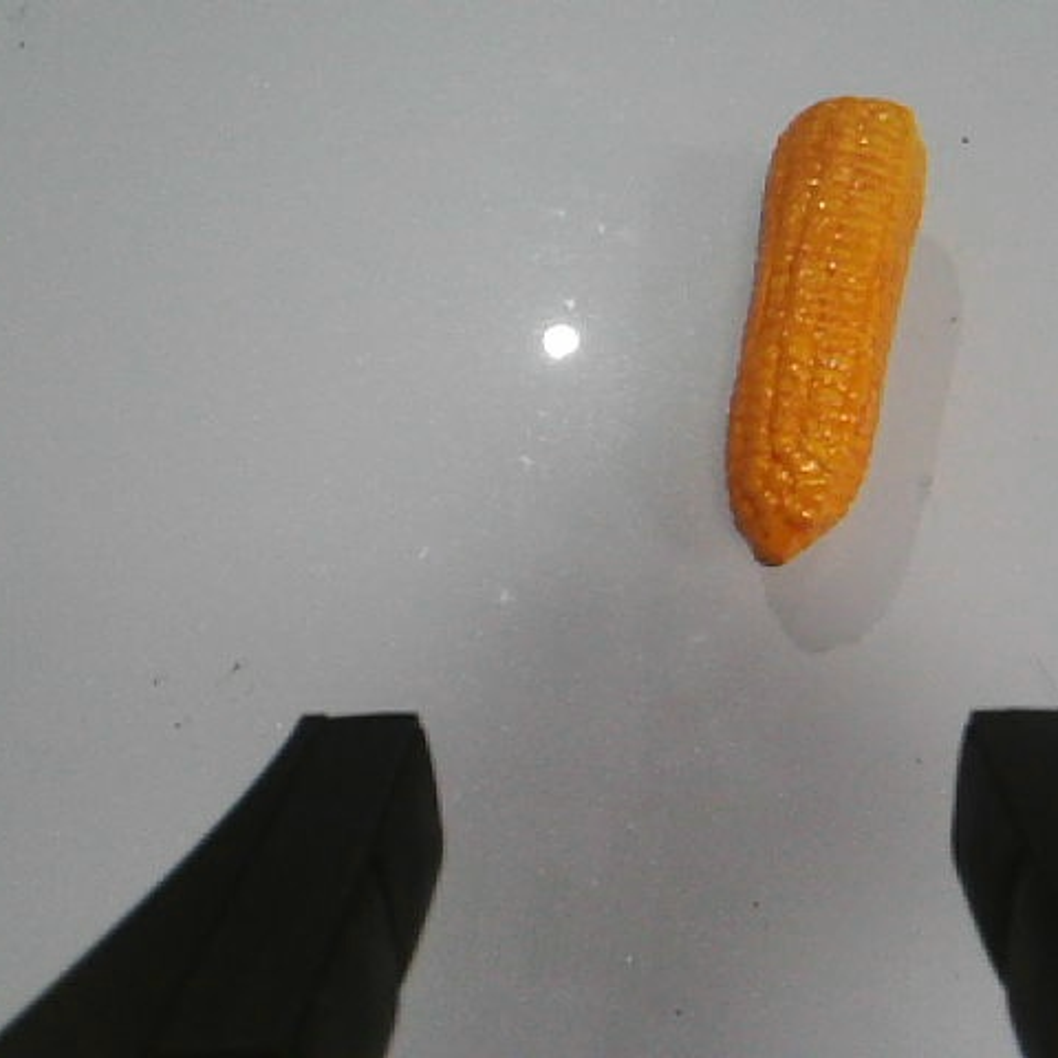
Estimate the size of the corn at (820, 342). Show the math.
Actual size ≈ 12.9 cm
Opposite edges: (785, 561), (859, 100)
Size in pixels = √((859 - 785)² + (561 - 100)²) = 467 px
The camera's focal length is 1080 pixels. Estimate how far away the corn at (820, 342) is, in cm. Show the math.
Distance from the camera = focal length × actual size / size in pixels = 1080 × 12.9 / 467 = 29.8 cm
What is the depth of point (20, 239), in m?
0.373
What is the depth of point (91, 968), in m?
0.074
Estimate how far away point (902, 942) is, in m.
0.259
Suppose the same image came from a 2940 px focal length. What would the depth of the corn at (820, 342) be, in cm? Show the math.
Distance from the camera = focal length × actual size / size in pixels = 2940 × 12.9 / 467 = 81.2 cm
